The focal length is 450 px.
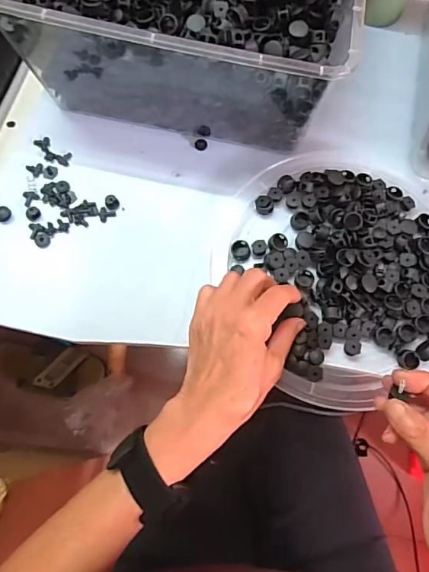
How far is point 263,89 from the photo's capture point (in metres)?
0.348

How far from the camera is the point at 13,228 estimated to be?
1.387 feet

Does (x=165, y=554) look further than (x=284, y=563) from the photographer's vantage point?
Yes

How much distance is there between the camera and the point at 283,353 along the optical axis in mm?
348

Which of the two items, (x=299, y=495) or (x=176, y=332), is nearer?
(x=176, y=332)

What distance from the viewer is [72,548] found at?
0.968 ft

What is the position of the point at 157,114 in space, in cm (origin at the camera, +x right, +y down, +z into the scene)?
(-5.3, -16.6, 42.7)

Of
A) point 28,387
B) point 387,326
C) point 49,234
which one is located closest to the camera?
point 387,326

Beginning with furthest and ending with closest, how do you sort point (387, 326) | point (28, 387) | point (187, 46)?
point (28, 387), point (387, 326), point (187, 46)

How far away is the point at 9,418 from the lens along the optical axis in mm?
1097

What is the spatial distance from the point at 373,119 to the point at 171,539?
0.493 meters

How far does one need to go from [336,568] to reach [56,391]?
778mm

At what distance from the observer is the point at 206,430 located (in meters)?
0.318

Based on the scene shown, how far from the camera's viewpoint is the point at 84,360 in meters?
1.060

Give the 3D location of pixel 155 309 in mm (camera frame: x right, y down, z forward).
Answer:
(-49, 18, 400)

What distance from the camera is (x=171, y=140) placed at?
1.478ft

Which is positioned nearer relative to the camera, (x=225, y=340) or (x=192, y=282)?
(x=225, y=340)

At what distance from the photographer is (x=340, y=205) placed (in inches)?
16.10

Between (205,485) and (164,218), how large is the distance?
28.2cm

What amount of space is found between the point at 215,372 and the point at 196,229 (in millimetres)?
153

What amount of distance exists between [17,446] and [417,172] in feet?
3.527

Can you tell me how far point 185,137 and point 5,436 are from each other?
929 millimetres

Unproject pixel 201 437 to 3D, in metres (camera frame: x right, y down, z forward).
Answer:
(-0.007, 0.101, 0.319)
